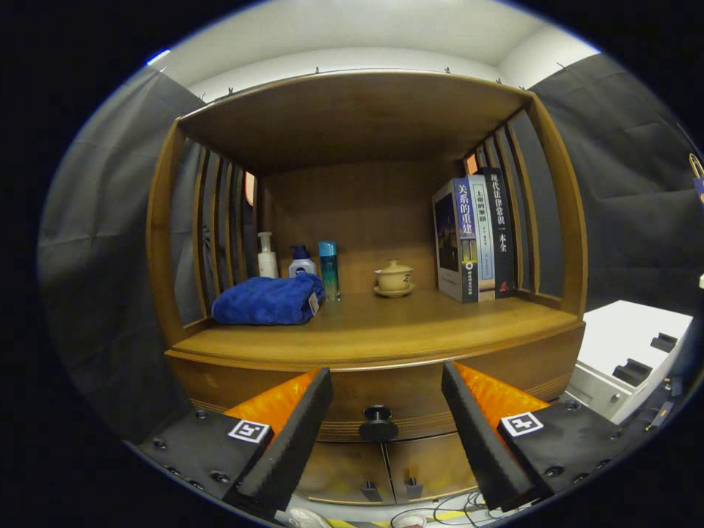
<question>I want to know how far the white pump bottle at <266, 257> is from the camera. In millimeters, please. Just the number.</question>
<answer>538</answer>
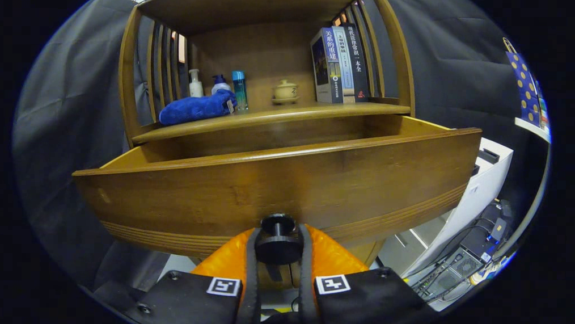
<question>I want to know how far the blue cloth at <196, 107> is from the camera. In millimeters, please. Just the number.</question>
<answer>360</answer>
